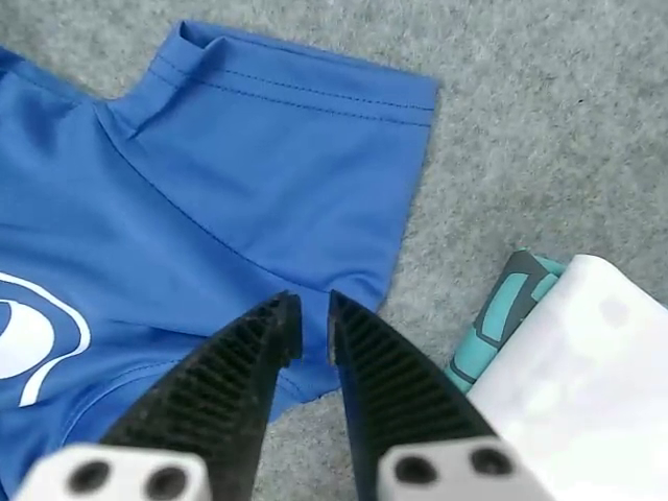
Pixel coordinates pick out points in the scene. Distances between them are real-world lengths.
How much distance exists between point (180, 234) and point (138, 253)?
0.71 inches

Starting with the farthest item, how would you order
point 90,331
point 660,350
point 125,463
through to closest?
point 90,331
point 660,350
point 125,463

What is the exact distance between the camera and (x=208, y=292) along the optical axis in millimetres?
191

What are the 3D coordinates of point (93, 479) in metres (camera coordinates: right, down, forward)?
(-0.036, 0.035, 0.072)

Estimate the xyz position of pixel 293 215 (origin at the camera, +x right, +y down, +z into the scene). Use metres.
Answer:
(-0.014, -0.012, 0.195)

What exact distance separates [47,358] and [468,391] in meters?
0.179

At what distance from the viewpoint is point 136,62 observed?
0.174 meters

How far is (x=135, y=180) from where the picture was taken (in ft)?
0.610

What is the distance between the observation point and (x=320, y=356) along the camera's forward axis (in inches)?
7.98

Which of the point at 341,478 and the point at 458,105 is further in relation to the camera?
the point at 341,478

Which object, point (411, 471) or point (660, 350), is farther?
point (660, 350)

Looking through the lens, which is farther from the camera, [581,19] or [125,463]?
[581,19]

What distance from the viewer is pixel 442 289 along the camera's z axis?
0.696 ft

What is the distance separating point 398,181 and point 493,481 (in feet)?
0.453

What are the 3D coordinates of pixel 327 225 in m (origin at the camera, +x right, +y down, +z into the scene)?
(-0.001, -0.008, 0.197)

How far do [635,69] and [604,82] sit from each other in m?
0.013

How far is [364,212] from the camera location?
0.197 metres

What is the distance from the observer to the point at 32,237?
0.613 feet

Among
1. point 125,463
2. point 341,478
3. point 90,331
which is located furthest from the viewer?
point 341,478

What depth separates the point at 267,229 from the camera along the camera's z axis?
19.6 cm

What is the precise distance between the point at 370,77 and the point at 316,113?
0.079 ft

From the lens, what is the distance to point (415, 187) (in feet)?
0.646
